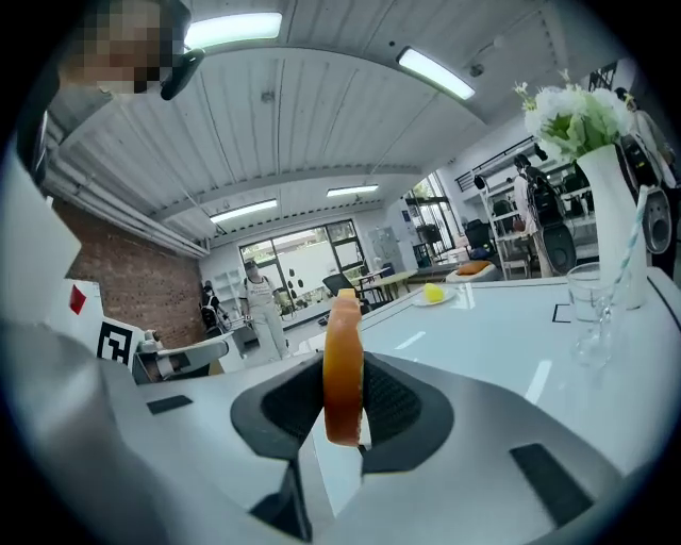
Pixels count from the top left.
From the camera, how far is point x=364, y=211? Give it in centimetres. about 469.2 centimetres
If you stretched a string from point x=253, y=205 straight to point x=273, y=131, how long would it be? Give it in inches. about 50.0 inches
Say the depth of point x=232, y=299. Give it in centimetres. about 338.9 centimetres
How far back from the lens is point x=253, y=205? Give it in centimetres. about 239.1 centimetres
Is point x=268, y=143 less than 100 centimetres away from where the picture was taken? no
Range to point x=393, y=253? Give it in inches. about 180.5 inches
